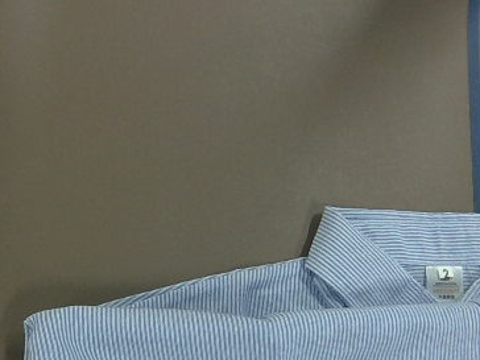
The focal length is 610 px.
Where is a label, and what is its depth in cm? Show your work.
Position in the image: (445, 280)
Edges: (426, 282), (462, 282)
Apparent size = 462 - 426 = 36 px
Actual size: about 2.5 cm
Depth = focal length * actual size / apparent size = 610 * 2.5 / 36 = 42.4 cm
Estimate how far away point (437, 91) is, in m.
0.432
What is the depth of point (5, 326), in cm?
34.4
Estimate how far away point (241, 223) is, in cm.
38.4
